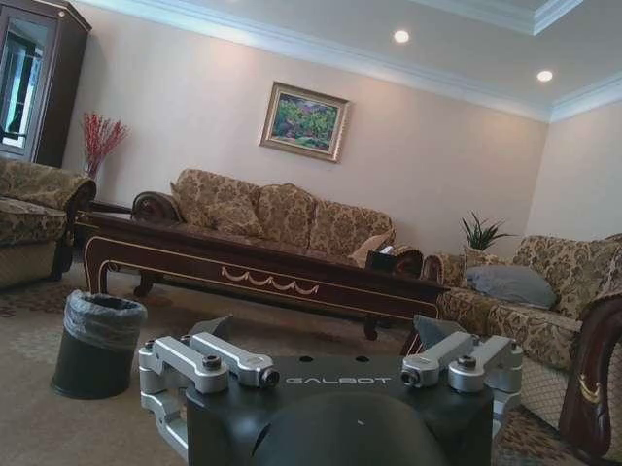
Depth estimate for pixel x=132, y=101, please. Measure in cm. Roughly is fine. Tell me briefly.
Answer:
Pixel x=132, y=101 has a depth from the camera of 365 cm.
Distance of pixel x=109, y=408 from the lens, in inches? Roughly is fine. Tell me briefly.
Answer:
From the lens, pixel x=109, y=408 is about 44 in away.
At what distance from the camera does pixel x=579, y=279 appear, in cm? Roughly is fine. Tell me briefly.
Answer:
In camera coordinates, pixel x=579, y=279 has a depth of 228 cm.
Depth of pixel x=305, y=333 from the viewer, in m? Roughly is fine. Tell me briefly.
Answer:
Pixel x=305, y=333 appears at a camera distance of 2.35 m.
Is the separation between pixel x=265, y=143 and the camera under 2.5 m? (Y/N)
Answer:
N
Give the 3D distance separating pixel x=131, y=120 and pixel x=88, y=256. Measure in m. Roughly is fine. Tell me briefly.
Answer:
The 3D distance between pixel x=131, y=120 and pixel x=88, y=256 comes to 2.42 m.
